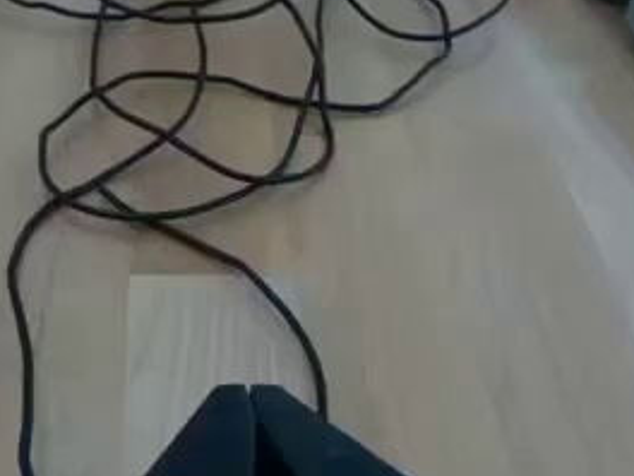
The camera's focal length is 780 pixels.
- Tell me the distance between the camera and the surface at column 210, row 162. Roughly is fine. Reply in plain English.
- The distance between the lens and the surface at column 210, row 162 is 23 cm.
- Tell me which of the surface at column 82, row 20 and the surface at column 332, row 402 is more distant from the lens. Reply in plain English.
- For the surface at column 82, row 20 versus the surface at column 332, row 402, the deeper object is the surface at column 82, row 20.
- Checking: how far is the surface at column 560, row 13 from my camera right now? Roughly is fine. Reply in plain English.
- The surface at column 560, row 13 lies at roughly 32 cm from the camera.
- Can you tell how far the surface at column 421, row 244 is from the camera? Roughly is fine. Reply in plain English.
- From where the picture was taken, the surface at column 421, row 244 is about 22 cm away.
